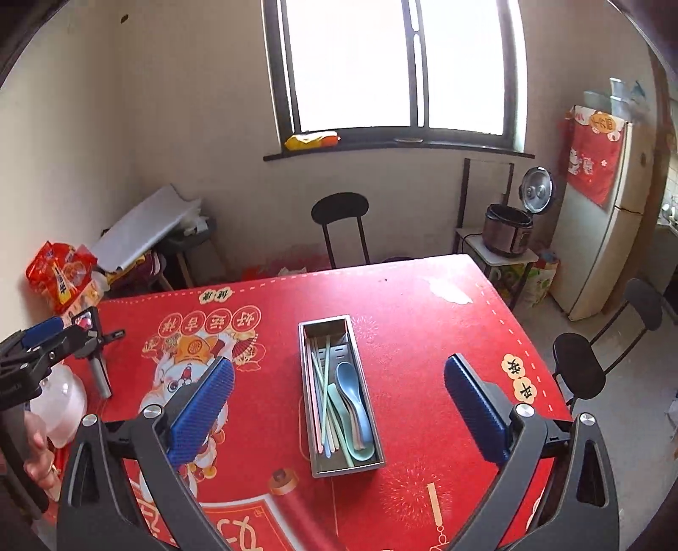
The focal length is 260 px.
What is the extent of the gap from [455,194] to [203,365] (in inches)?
56.76

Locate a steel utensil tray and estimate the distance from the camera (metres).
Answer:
(310,407), 0.354 metres

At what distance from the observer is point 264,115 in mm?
999

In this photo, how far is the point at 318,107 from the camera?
1.103 m

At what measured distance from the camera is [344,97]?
1.085m

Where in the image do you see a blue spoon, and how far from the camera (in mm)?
[350,382], 403 mm

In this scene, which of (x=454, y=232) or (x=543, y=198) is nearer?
(x=543, y=198)

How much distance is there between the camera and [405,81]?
3.386ft

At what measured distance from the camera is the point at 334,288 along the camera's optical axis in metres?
0.625

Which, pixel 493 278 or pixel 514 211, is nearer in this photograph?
pixel 514 211

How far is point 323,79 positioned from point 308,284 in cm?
108.0

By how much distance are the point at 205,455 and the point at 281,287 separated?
43.4 centimetres

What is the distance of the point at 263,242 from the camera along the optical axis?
4.524 feet

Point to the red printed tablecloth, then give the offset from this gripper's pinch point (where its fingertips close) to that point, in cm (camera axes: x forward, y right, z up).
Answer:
(424, 339), offset (35.0, 16.9, -7.5)

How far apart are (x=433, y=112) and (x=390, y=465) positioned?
5.081 ft

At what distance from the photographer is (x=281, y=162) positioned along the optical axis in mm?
1142

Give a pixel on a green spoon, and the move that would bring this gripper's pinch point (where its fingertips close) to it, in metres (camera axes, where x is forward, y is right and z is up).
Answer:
[360,454], offset (0.179, 0.032, -0.205)

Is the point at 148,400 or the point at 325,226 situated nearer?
the point at 148,400

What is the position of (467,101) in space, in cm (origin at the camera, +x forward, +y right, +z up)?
(110.8, 76.0, 104.9)

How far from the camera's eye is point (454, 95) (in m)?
1.084

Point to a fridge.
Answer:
(602, 212)

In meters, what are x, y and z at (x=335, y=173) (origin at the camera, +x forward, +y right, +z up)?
(1.205, -0.008, 0.530)

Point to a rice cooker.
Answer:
(509,233)
